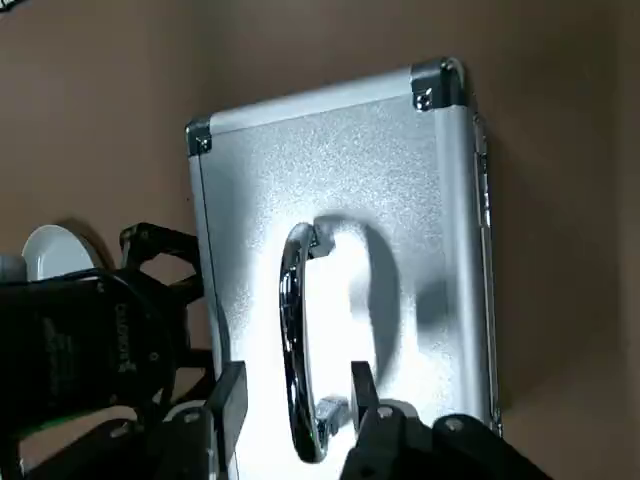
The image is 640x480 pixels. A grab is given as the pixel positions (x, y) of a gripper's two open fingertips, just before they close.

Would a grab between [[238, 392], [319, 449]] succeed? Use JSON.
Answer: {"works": false, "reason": "slips"}

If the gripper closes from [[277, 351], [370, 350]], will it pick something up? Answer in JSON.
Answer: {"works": true}

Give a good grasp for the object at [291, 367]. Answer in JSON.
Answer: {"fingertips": [[276, 360], [365, 269]]}

